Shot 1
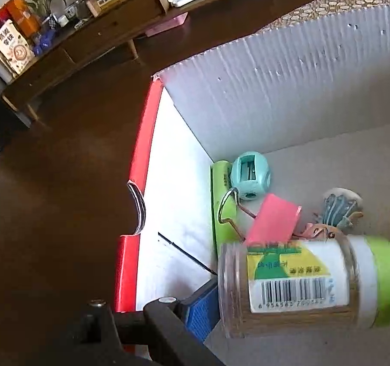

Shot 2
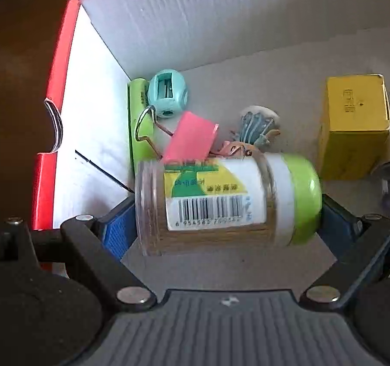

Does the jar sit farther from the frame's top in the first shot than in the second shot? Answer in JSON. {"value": "yes"}
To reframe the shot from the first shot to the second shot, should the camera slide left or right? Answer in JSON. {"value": "right"}
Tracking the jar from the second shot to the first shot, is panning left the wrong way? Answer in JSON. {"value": "yes"}
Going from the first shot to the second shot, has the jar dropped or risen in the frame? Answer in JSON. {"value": "risen"}
